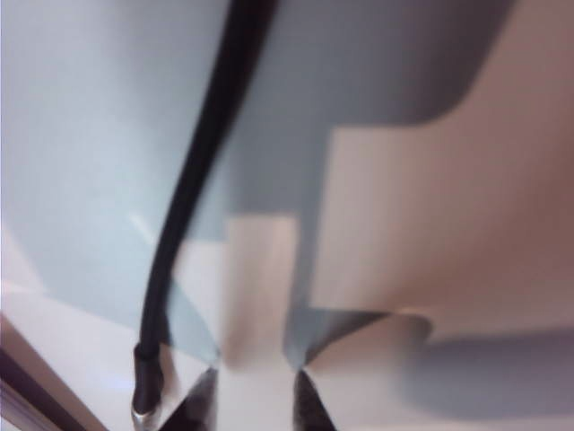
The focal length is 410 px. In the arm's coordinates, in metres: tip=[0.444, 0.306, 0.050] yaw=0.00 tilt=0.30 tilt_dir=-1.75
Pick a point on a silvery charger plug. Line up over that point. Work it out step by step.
Silvery charger plug: at (146, 395)
Going straight down, the gripper lands at: (257, 348)
Offset right in the image ≈ -0.031 m
Offset up in the image ≈ -0.020 m
Image right, in the arm's axes = (cos(yaw), sin(yaw)) = (cos(0.00), sin(0.00)) = (1.000, 0.000)
Image up, in the arm's axes = (-sin(yaw), cos(yaw)) = (0.000, 1.000)
Move = offset right × image right + offset up × image up = -0.031 × (1.000, 0.000) + (-0.020) × (0.000, 1.000) = (-0.031, -0.020) m
New position = tip + move = (0.444, 0.306) + (-0.031, -0.020) = (0.413, 0.286) m
Length of the move = √((-0.031)² + (-0.020)²) = 0.037 m
Lined up before moving (within 0.02 m)? 0.037 ≥ 0.02, so no
